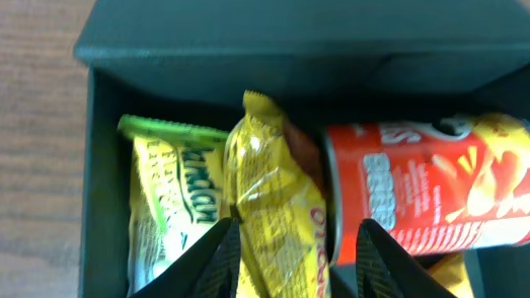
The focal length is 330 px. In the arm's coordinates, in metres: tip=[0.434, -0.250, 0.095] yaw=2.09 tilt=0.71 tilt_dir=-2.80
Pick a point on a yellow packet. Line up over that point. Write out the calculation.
Yellow packet: at (272, 195)
Where the gripper would land: (280, 226)
Offset right in the image ≈ -0.004 m
Offset up in the image ≈ 0.011 m
Image right, in the arm's axes = (cos(yaw), sin(yaw)) = (cos(2.09), sin(2.09)) = (-0.496, 0.868)
Image up, in the arm's axes = (-sin(yaw), cos(yaw)) = (-0.868, -0.496)
Move = offset right × image right + offset up × image up = -0.004 × (-0.496, 0.868) + 0.011 × (-0.868, -0.496) = (-0.008, -0.009) m
Target = tip + move = (0.434, -0.250) + (-0.008, -0.009) = (0.426, -0.259) m
Distance to move = √((-0.008)² + (-0.009)²) = 0.012 m
Lined up before the move (within 0.02 m)? 0.012 < 0.02, so yes
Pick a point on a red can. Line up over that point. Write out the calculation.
Red can: at (454, 179)
Where the gripper would land: (280, 226)
Offset right in the image ≈ 0.071 m
Offset up in the image ≈ 0.019 m
Image right, in the arm's axes = (cos(yaw), sin(yaw)) = (cos(2.09), sin(2.09)) = (-0.496, 0.868)
Image up, in the arm's axes = (-sin(yaw), cos(yaw)) = (-0.868, -0.496)
Move = offset right × image right + offset up × image up = 0.071 × (-0.496, 0.868) + 0.019 × (-0.868, -0.496) = (-0.052, 0.052) m
Target = tip + move = (0.434, -0.250) + (-0.052, 0.052) = (0.382, -0.198) m
Distance to move = √((-0.052)² + 0.052²) = 0.074 m
Lined up before the move (within 0.02 m)? 0.074 ≥ 0.02, so no
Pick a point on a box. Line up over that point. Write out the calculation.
Box: at (371, 27)
Where the gripper would land: (280, 226)
Offset right in the image ≈ 0.035 m
Offset up in the image ≈ 0.081 m
Image right, in the arm's axes = (cos(yaw), sin(yaw)) = (cos(2.09), sin(2.09)) = (-0.496, 0.868)
Image up, in the arm's axes = (-sin(yaw), cos(yaw)) = (-0.868, -0.496)
Move = offset right × image right + offset up × image up = 0.035 × (-0.496, 0.868) + 0.081 × (-0.868, -0.496) = (-0.088, -0.010) m
Target = tip + move = (0.434, -0.250) + (-0.088, -0.010) = (0.346, -0.260) m
Distance to move = √((-0.088)² + (-0.010)²) = 0.089 m
Lined up before the move (within 0.02 m)? 0.089 ≥ 0.02, so no
